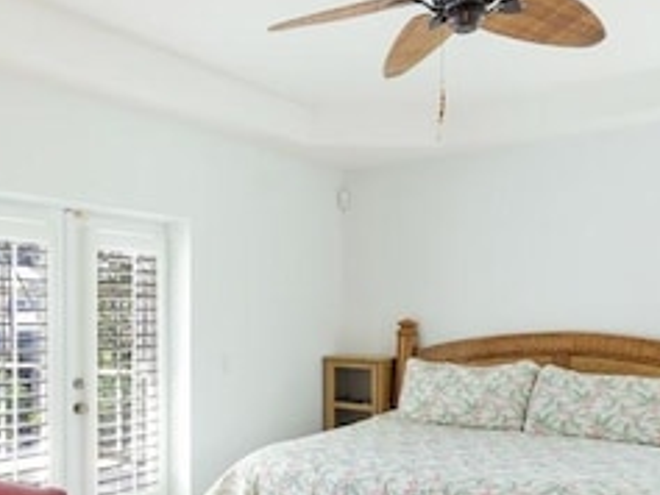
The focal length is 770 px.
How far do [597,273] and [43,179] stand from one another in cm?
333

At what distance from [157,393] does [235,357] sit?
23.6 inches

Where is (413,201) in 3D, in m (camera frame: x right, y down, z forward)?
(0.55, -0.30, 5.69)

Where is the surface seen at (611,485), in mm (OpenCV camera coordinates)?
(1056, 928, 3025)

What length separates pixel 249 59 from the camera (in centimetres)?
419

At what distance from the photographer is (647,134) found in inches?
195

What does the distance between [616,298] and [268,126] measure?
2.35m

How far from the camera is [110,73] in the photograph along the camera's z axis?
3738 mm

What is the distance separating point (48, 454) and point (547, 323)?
318 cm

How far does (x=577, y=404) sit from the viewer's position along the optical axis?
4.33 m

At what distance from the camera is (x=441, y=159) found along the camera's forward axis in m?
5.60

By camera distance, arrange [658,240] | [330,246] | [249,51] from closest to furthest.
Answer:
[249,51] < [658,240] < [330,246]

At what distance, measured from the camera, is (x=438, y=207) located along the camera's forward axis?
18.3 ft

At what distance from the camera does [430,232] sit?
559 cm

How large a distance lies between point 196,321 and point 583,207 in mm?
2500

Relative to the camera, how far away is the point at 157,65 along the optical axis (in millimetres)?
4015

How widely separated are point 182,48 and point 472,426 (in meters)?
2.63

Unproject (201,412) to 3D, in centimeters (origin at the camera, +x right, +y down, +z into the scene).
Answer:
(-79, 101, 449)

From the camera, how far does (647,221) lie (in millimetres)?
4881

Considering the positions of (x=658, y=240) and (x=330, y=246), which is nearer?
(x=658, y=240)

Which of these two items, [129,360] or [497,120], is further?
[497,120]

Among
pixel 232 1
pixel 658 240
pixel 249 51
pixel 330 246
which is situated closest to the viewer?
pixel 232 1
